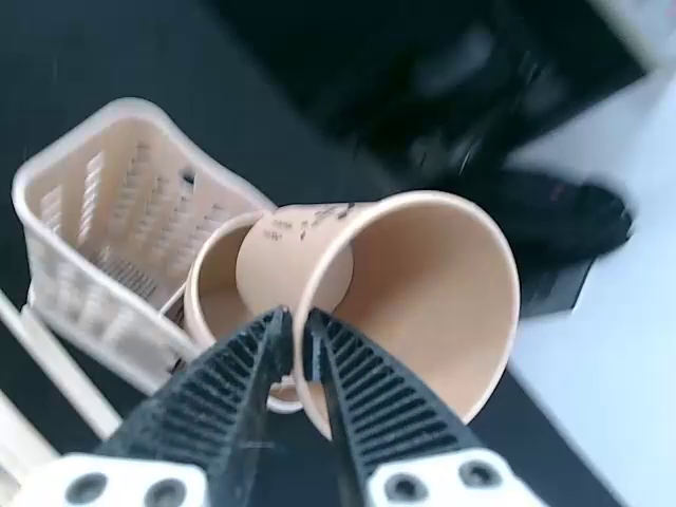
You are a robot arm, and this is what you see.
Q: How much depth separates the point at (99,212) from the point at (240,57)? A rough figure will do. Use a full sentence.
A: The camera's distance to the point at (240,57) is greater than its distance to the point at (99,212) by 5 in.
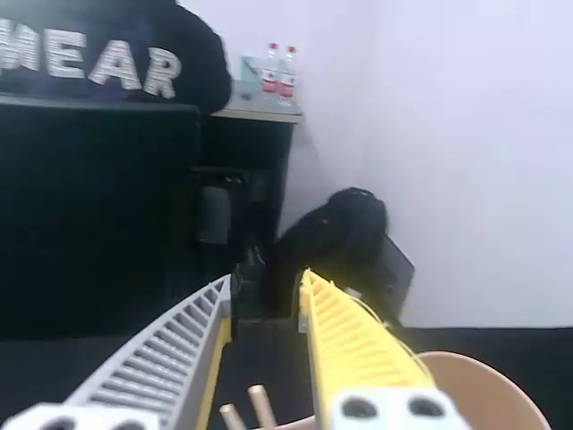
Q: How much depth separates the point at (490,288) from the point at (432,35)? A rough figure will do. Use a full sentence.
A: The camera's distance to the point at (432,35) is greater than its distance to the point at (490,288) by 7 in.
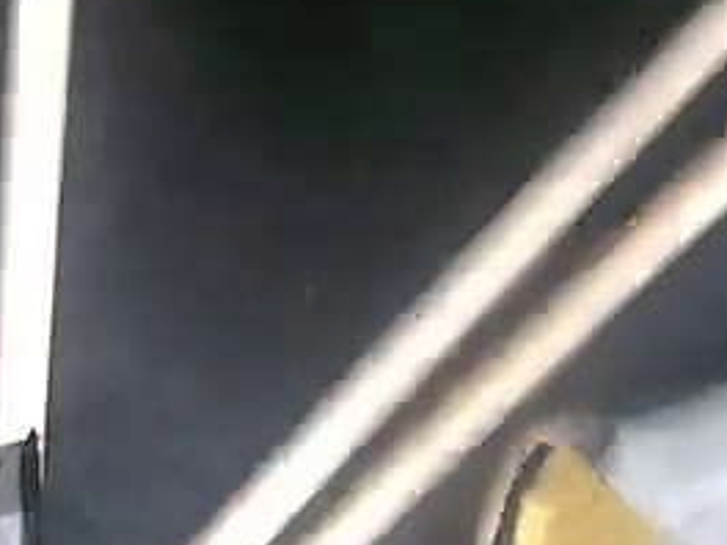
Q: How much depth separates the single chopstick near (45,70) from the point at (516,185)? A rough figure will do. Use a full sentence.
A: The camera's distance to the point at (516,185) is greater than its distance to the single chopstick near (45,70) by 1 in.
